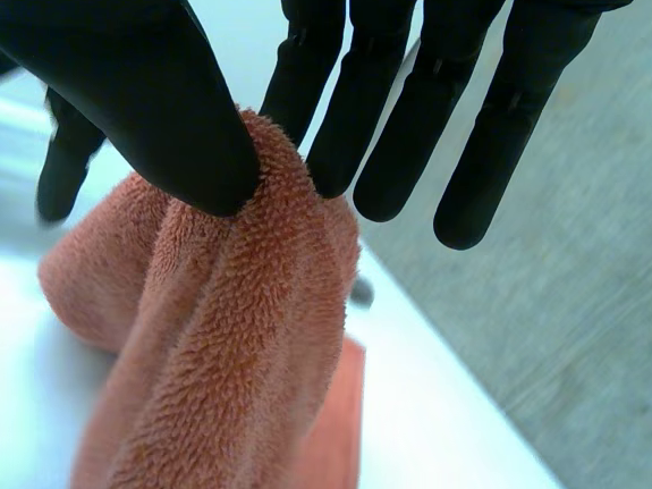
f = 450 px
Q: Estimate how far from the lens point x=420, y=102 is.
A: ~12.6 centimeters
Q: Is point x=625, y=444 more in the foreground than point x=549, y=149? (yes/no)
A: yes
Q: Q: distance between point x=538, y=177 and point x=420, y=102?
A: ~62.3 centimeters
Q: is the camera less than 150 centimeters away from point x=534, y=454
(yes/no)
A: yes
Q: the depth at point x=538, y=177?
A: ~67.3 centimeters
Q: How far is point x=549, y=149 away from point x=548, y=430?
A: ~40.4 centimeters
